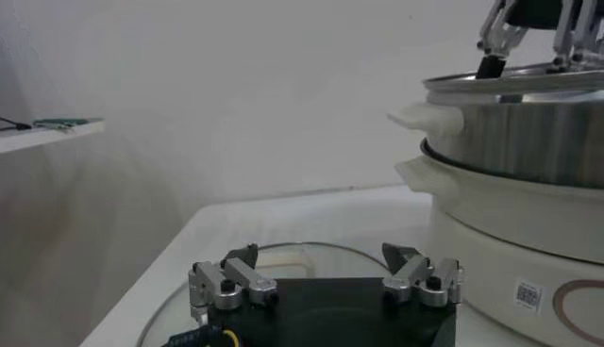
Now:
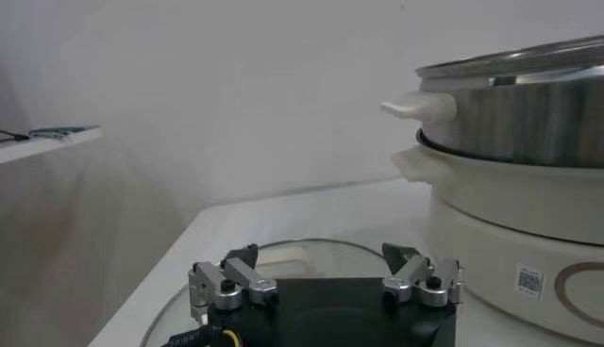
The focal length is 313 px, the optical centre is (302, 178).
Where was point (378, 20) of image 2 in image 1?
[386, 28]
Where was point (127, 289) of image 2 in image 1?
[122, 284]
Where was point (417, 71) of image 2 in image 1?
[424, 82]
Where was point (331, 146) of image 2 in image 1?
[333, 151]
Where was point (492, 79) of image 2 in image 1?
[498, 96]
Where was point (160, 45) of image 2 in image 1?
[168, 43]
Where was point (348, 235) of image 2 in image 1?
[348, 240]
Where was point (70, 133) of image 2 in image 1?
[74, 125]
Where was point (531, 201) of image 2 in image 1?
[533, 217]
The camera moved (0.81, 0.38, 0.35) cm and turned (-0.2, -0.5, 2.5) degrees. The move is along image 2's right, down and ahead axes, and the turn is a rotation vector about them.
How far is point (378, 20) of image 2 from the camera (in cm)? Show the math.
Same point in image 1: (386, 28)
Lens distortion: small
Corrected for the turn = (386, 28) rotated by (0.2, 0.5, -2.5) degrees = (382, 23)
Parallax in x = 382 - 378 = 4 px, too small to triangulate
Estimated depth: about 57.5 cm
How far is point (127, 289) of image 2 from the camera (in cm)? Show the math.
Same point in image 1: (122, 284)
Lens distortion: small
Corrected for the turn = (122, 284) rotated by (0.2, 0.5, -2.5) degrees = (131, 290)
Parallax in x = 131 - 127 = 4 px, too small to triangulate
Estimated depth: about 81.3 cm
